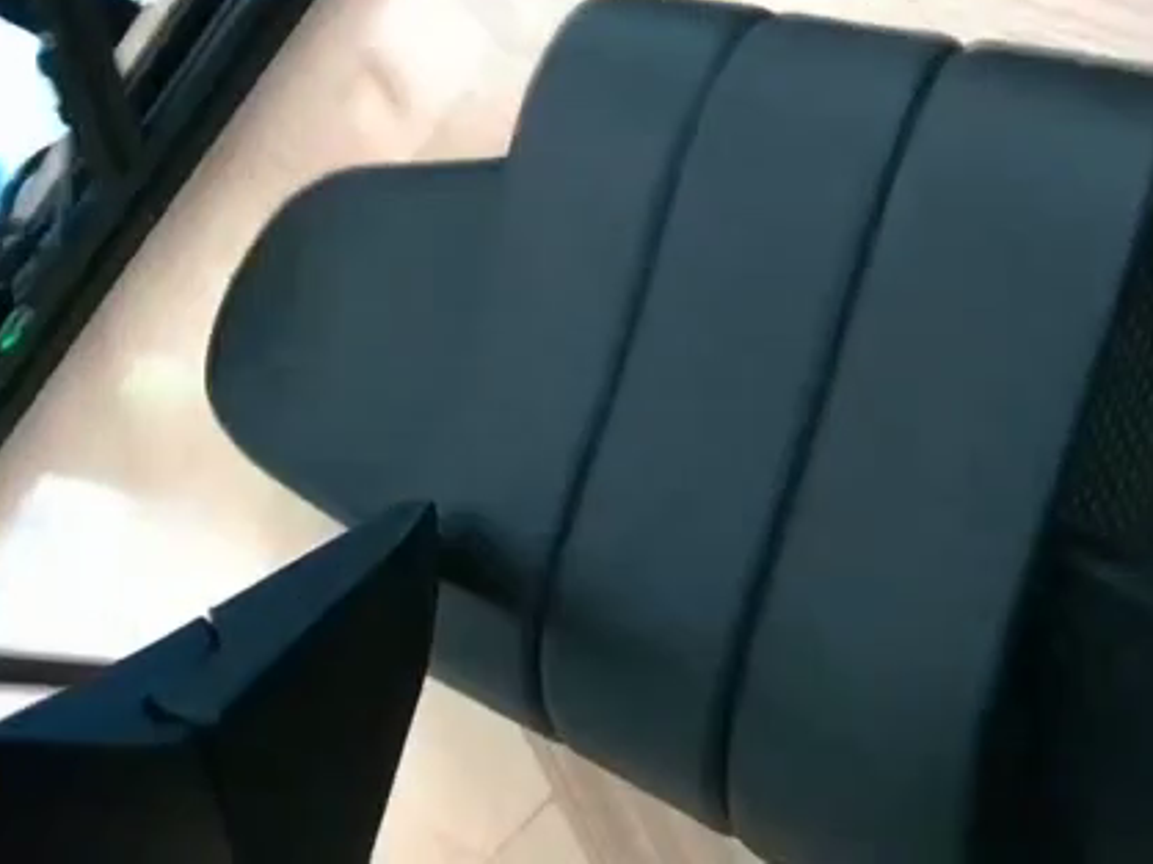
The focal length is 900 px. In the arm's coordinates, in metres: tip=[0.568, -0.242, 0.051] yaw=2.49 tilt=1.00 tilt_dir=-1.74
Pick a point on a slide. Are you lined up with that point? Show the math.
Slide: at (834, 368)
Where the gripper would land if lowered straight down: (699, 533)
Offset right in the picture ≈ 0.027 m
Offset up in the picture ≈ 0.006 m
Picture right, in the arm's axes = (cos(yaw), sin(yaw)) = (cos(2.49), sin(2.49)) = (-0.795, 0.606)
Picture up, in the arm's axes = (-sin(yaw), cos(yaw)) = (-0.606, -0.795)
Move = offset right × picture right + offset up × picture up = 0.027 × (-0.795, 0.606) + 0.006 × (-0.606, -0.795) = (-0.025, 0.012) m
Goal = tip + move = (0.568, -0.242) + (-0.025, 0.012) = (0.543, -0.230) m
Length of the move = √((-0.025)² + 0.012²) = 0.028 m
Lined up (within 0.02 m)? 0.028 ≥ 0.02, so no
